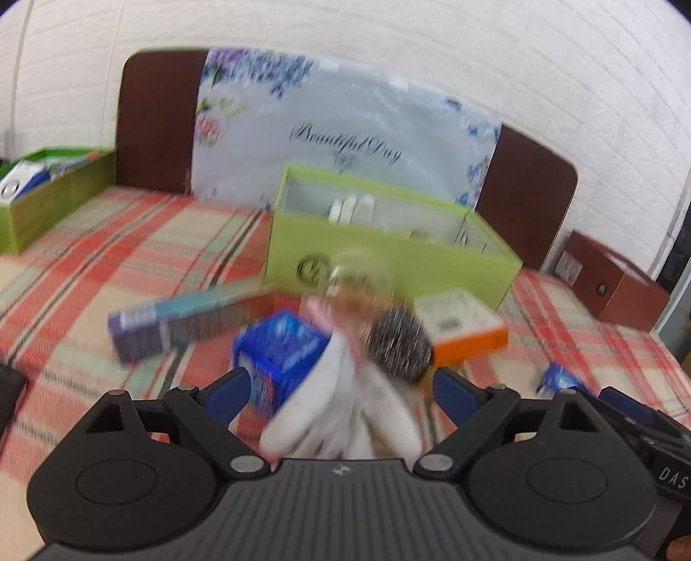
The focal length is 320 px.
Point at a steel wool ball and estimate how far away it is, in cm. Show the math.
Pixel: (400, 341)
Opposite edges: (380, 368), (423, 325)
Size in pixels = √((423 - 380)² + (368 - 325)²) = 61 px
Actual size ≈ 4.3 cm
Distance from the camera = focal length · actual size / size in pixels = 320 · 4.3 / 61 = 22.6 cm
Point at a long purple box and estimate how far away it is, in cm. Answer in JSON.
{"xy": [186, 319], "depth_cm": 21.9}
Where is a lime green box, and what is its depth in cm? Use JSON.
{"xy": [389, 255], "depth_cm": 29.8}
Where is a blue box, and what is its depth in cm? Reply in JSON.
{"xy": [281, 345], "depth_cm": 19.3}
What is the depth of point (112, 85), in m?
0.364
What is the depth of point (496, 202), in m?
0.496
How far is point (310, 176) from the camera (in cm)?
39.4
